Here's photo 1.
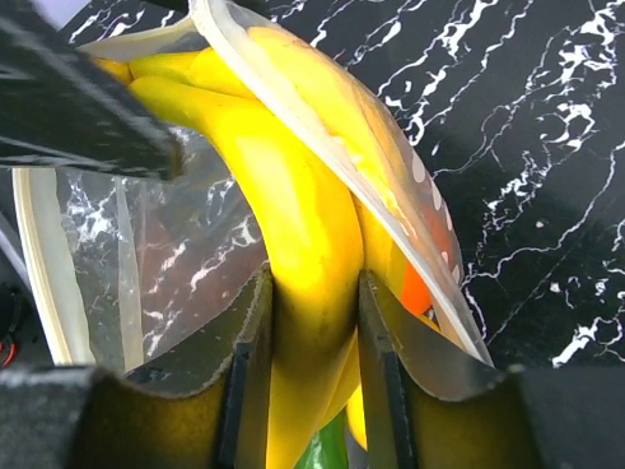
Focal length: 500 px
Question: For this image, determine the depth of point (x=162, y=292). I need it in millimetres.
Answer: about 441 millimeters

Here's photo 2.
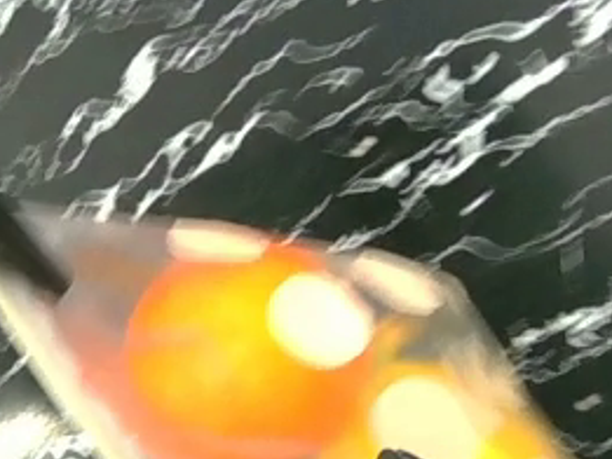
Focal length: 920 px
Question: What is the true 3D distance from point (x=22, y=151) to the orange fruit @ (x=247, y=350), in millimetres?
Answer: about 275 millimeters

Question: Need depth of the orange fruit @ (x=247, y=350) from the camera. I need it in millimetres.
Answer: about 240 millimeters

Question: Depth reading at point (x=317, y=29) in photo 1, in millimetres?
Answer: about 488 millimeters

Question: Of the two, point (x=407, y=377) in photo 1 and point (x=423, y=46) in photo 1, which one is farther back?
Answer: point (x=423, y=46) in photo 1

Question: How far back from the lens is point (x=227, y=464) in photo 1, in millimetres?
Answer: about 68 millimeters

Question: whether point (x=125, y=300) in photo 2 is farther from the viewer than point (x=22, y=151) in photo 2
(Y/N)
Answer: N

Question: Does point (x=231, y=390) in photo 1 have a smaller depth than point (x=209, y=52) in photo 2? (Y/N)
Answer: Y

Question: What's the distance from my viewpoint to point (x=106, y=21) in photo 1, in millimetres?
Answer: about 577 millimeters

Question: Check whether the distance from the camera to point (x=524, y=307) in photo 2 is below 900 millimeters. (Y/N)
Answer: Y

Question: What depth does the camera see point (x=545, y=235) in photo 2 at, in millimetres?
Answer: about 439 millimeters

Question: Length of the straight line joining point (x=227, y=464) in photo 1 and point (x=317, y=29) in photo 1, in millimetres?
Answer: about 481 millimeters

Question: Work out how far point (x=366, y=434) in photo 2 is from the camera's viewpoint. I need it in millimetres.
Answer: about 237 millimeters

